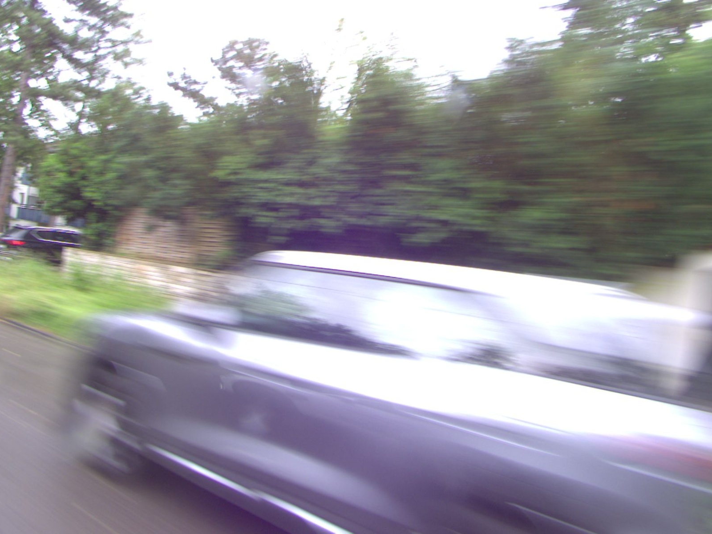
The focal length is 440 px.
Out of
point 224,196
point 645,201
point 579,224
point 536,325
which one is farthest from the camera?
point 224,196

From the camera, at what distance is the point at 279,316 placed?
2.73 m

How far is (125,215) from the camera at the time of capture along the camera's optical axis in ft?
44.9

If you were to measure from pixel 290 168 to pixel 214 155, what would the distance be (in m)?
1.78

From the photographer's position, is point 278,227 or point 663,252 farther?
point 278,227

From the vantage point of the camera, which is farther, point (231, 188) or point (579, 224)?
point (231, 188)

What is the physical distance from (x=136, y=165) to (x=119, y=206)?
280cm

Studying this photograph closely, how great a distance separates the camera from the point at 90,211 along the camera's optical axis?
47.0ft

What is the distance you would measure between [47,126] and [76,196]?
14.3m

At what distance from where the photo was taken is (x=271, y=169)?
1111 centimetres

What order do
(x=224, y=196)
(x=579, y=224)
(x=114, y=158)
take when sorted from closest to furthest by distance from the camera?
1. (x=579, y=224)
2. (x=224, y=196)
3. (x=114, y=158)

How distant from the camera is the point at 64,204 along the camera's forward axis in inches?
554

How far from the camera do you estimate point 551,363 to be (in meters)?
2.47

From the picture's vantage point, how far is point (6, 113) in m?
19.3

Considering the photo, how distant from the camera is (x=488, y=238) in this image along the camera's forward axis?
25.7ft

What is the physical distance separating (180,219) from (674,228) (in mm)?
10929

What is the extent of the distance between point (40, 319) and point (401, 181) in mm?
6609

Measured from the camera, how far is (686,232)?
22.7 feet

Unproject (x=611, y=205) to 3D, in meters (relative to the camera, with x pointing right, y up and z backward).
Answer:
(4.39, 1.02, -7.76)

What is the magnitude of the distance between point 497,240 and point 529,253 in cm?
55

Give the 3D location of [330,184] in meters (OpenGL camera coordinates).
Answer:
(-0.53, 1.63, -9.01)

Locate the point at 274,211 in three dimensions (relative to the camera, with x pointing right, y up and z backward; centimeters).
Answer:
(-186, 122, -1002)

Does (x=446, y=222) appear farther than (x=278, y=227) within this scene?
No
